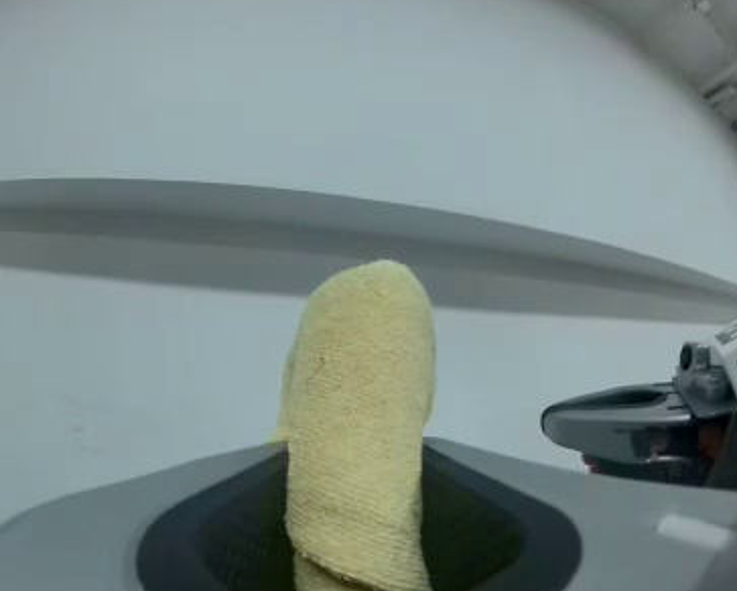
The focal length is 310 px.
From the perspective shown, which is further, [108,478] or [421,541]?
[108,478]

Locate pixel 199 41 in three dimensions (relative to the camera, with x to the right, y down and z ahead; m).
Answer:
(-0.382, -0.584, 0.524)

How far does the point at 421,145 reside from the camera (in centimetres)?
56.5

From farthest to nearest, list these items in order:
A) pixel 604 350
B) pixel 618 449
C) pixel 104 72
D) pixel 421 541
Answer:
pixel 604 350 > pixel 104 72 > pixel 618 449 > pixel 421 541

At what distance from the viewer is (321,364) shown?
97 millimetres

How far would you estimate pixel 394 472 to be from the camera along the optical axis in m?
0.08

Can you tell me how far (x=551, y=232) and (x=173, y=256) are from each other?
81.5 cm

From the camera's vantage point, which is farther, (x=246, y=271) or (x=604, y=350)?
(x=604, y=350)

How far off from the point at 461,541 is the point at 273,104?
2.174ft

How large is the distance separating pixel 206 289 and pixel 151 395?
0.809 feet

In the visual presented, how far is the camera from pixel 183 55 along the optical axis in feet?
1.67

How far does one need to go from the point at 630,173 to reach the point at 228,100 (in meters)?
1.07

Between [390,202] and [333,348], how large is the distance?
0.47m

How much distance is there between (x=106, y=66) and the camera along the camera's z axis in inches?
18.57

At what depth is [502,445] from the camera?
66.1 centimetres

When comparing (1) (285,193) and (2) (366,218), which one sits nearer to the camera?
(1) (285,193)

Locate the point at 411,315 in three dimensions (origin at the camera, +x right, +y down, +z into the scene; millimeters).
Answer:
(15, 7, 109)

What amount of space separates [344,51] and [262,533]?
0.80 metres

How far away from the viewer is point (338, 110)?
544 mm

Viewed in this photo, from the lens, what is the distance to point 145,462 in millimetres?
496

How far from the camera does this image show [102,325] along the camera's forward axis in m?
0.52

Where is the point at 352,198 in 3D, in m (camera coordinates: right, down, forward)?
(-0.028, -0.172, 0.524)

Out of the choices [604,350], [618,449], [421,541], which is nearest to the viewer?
[421,541]
